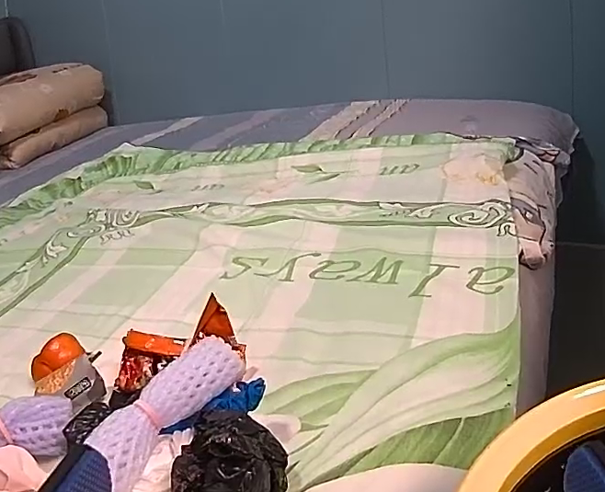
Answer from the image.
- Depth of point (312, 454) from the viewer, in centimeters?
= 37.1
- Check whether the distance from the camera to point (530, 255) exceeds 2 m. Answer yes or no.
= No.
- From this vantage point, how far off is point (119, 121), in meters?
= 2.320
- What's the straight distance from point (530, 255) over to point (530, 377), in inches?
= 7.8
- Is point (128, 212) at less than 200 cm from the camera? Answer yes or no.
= Yes.
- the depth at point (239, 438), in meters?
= 0.320
